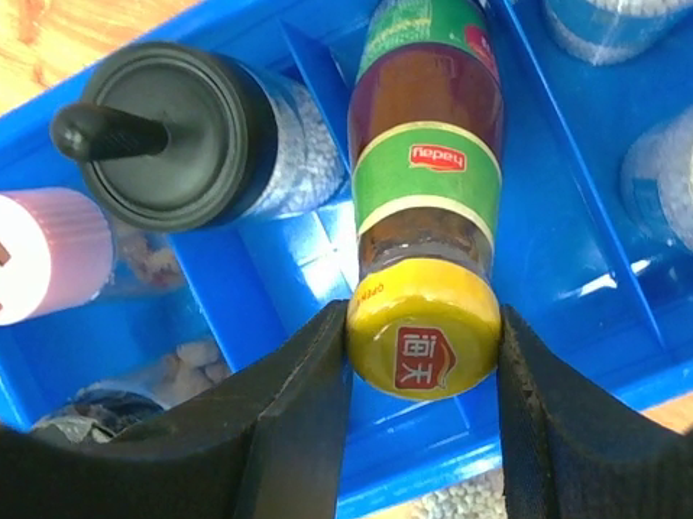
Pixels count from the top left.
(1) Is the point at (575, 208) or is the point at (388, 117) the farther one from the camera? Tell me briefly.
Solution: My answer is the point at (575, 208).
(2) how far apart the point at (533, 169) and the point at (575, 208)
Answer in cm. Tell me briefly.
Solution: It comes to 2.7 cm.
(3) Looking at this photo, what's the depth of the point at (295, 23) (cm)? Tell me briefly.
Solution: Estimated at 24.0 cm.
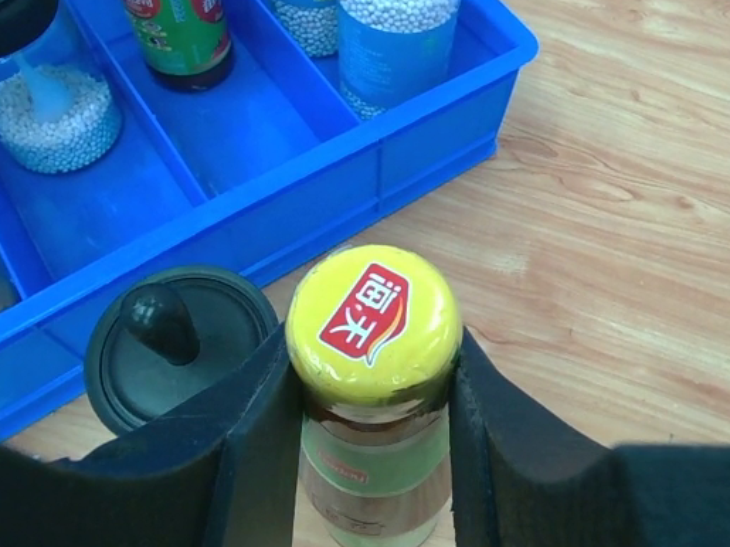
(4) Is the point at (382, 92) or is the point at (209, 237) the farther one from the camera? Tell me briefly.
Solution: My answer is the point at (382, 92).
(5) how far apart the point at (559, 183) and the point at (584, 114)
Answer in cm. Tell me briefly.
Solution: It comes to 5.9 cm.
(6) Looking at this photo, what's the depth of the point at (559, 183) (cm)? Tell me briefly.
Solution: Estimated at 35.5 cm.
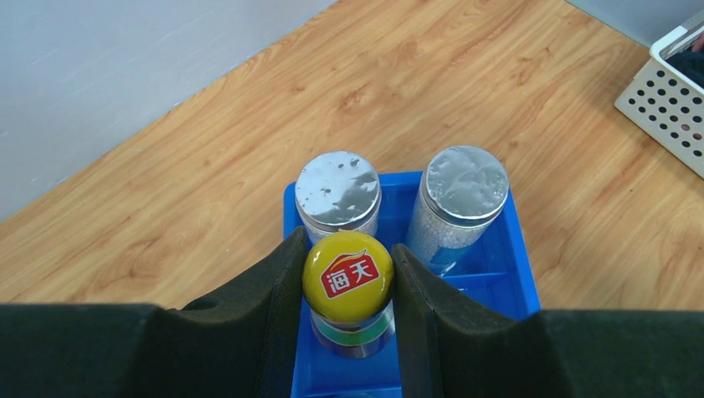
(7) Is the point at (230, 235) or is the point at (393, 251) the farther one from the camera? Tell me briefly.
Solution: My answer is the point at (230, 235).
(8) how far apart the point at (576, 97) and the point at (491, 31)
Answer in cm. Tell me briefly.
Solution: It comes to 15.0 cm.
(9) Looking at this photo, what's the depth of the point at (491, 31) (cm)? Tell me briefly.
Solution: Estimated at 50.7 cm.
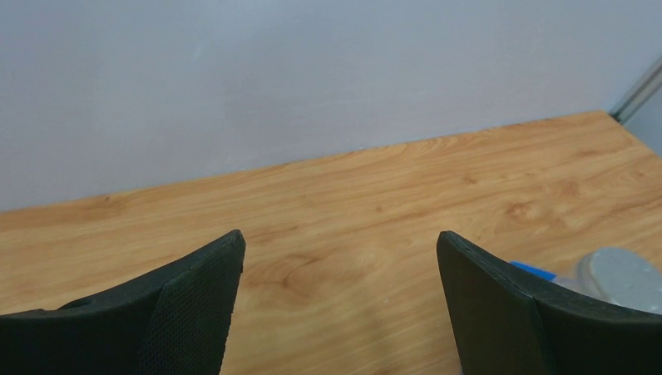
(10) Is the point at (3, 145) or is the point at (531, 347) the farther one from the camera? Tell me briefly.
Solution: My answer is the point at (3, 145).
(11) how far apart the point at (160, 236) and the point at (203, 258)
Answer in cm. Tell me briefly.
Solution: It comes to 29.0 cm.
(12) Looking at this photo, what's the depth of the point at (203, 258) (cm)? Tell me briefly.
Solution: Estimated at 10.6 cm.
